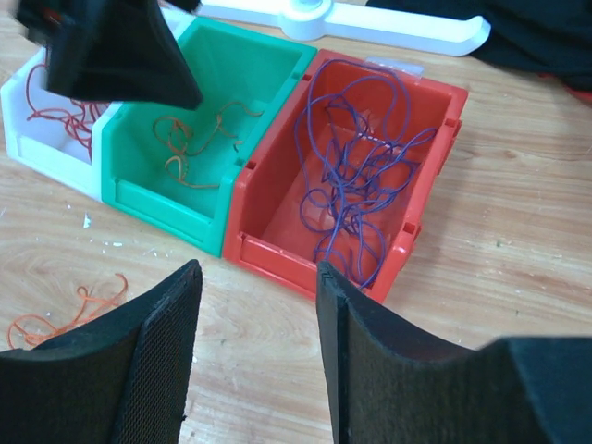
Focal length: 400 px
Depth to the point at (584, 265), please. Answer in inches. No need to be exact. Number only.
12
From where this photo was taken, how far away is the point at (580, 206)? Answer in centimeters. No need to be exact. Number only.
33
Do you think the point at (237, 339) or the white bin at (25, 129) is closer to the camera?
point at (237, 339)
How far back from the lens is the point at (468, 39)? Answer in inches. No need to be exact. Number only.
15
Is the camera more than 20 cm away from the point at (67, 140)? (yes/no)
yes
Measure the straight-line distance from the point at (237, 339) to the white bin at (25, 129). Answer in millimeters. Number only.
274
